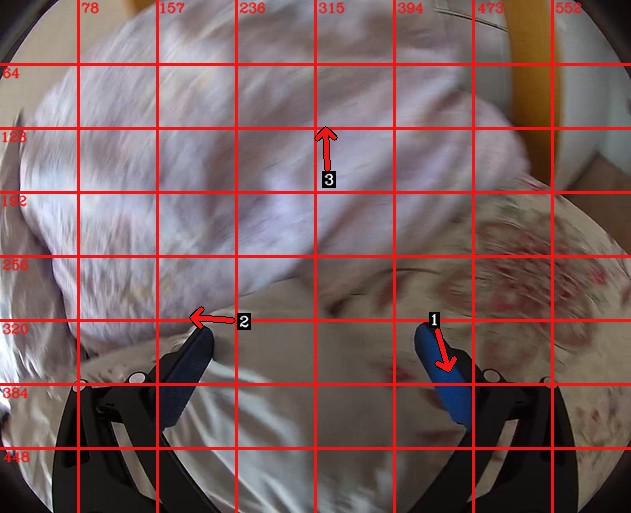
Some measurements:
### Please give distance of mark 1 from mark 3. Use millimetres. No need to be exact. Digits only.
146

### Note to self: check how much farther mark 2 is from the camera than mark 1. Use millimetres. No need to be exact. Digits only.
76

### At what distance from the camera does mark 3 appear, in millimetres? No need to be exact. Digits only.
140

